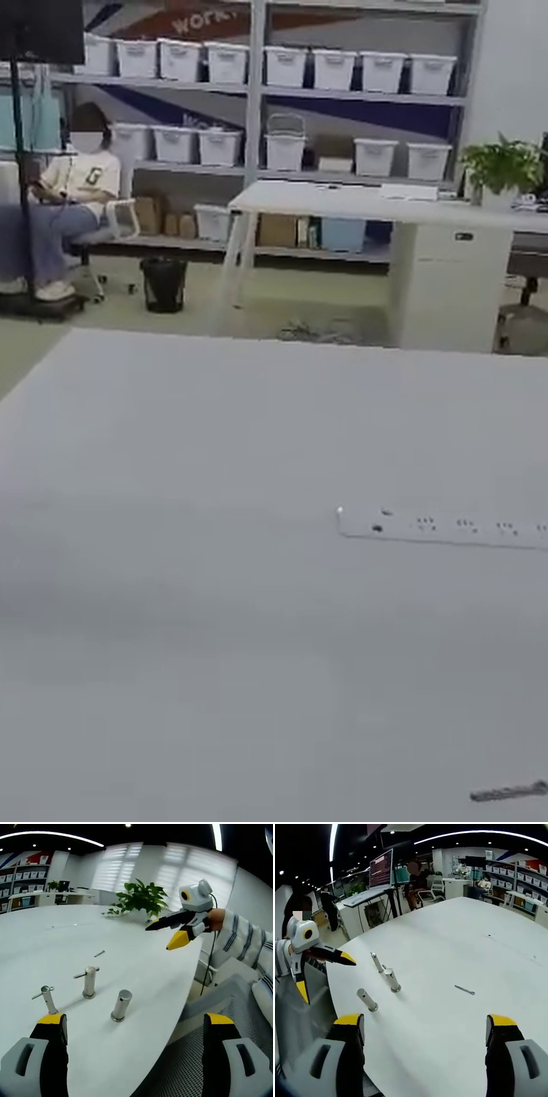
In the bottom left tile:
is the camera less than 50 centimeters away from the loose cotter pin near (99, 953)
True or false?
True

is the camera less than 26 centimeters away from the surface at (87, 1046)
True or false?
True

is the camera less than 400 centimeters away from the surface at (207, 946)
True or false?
True

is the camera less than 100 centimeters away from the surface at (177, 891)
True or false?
False

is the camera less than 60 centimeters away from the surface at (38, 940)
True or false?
True

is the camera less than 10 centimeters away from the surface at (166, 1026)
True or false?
False

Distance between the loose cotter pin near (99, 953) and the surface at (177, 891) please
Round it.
246 centimeters

